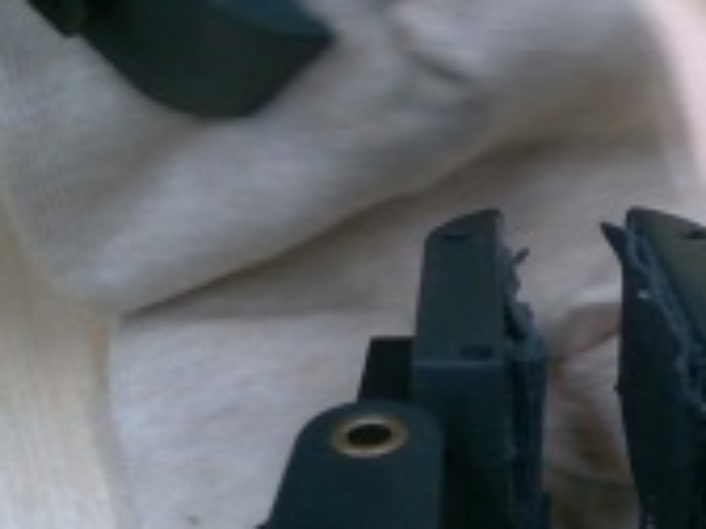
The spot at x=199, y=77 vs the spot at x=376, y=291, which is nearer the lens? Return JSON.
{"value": "spot at x=199, y=77"}
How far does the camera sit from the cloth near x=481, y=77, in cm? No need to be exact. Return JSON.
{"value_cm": 10}
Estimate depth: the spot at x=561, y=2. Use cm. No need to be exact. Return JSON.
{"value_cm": 10}
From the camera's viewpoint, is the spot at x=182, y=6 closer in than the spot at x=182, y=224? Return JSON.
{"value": true}
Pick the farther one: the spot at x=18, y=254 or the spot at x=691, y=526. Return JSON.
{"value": "spot at x=18, y=254"}
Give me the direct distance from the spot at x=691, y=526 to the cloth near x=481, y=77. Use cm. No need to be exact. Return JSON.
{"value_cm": 5}
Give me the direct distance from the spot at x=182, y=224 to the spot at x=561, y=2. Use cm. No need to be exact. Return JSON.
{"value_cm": 5}
